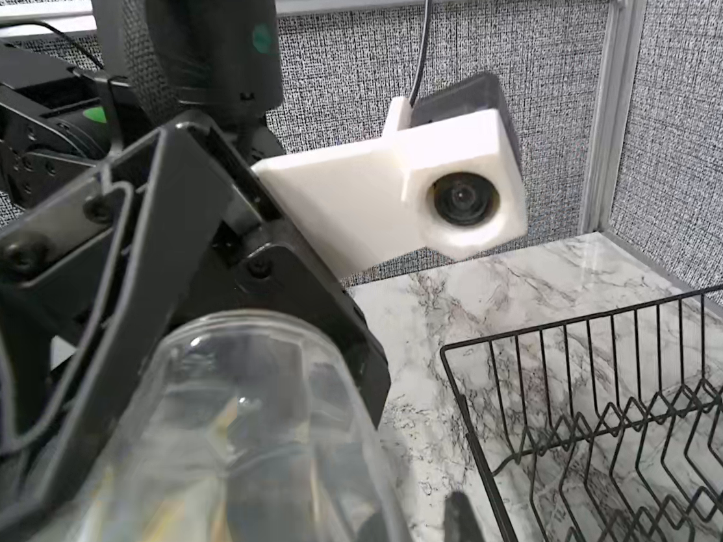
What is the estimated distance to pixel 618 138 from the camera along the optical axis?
0.727 meters

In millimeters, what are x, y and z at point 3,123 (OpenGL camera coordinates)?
(-172, 68, -238)

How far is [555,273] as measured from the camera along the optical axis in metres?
0.670

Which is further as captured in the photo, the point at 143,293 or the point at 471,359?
the point at 471,359

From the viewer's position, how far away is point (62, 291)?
4.68 inches

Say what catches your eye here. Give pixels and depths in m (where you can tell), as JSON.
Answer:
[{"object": "rack", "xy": [654, 437], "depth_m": 0.409}, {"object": "glass", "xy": [228, 471]}]

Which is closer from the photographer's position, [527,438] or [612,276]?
[527,438]

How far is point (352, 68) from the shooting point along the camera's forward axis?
643mm

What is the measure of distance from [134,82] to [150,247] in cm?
12.9

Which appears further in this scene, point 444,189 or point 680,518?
point 680,518

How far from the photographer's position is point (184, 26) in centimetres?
17.6

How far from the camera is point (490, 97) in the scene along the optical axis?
11.8 centimetres

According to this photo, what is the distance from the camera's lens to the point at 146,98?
7.69 inches

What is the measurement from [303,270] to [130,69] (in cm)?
12.2

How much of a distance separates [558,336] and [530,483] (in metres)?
0.217

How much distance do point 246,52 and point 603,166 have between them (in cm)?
76.2

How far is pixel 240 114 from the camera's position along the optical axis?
19.6 centimetres

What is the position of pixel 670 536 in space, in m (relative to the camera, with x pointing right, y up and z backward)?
(0.261, -0.209, -0.335)
